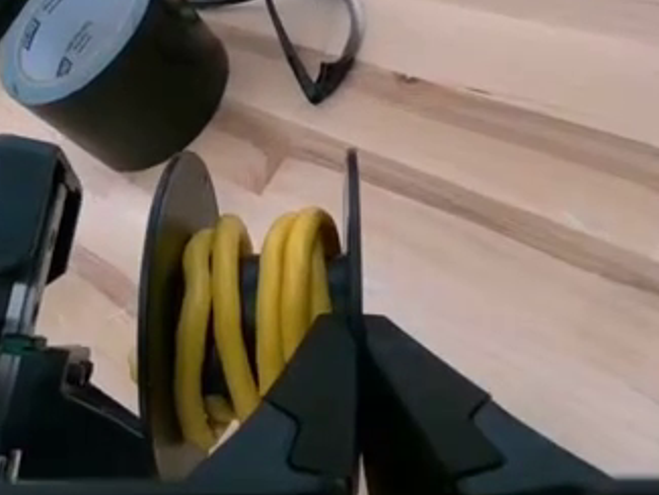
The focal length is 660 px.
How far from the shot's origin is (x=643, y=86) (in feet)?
0.904

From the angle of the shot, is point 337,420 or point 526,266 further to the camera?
point 526,266

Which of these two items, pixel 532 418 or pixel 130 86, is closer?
pixel 532 418

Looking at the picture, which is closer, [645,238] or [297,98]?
[645,238]

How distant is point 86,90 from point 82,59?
0.020 m

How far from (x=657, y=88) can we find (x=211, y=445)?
0.792 feet

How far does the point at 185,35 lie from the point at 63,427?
25.0 cm

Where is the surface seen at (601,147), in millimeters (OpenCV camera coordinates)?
(110, -41, 273)

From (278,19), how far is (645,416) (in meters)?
0.272

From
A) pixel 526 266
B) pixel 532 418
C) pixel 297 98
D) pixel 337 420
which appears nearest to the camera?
pixel 337 420

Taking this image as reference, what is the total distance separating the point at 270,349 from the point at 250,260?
0.057 feet

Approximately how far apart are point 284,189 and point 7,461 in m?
0.209

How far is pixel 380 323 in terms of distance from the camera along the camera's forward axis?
0.100 m

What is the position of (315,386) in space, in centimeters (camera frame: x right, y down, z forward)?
(-0.2, 1.6, 7.8)

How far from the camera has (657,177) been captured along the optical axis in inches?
10.20

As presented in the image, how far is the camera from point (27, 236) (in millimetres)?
154

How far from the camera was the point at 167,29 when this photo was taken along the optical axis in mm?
331

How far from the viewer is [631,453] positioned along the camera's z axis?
227 millimetres

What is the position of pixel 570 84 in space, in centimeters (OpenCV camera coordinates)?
(10.4, -7.1, 28.9)

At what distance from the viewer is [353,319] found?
10.0 cm

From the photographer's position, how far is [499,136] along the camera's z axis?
29.4 cm

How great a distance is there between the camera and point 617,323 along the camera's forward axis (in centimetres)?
24.4

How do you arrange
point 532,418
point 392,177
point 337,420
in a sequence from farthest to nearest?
point 392,177
point 532,418
point 337,420
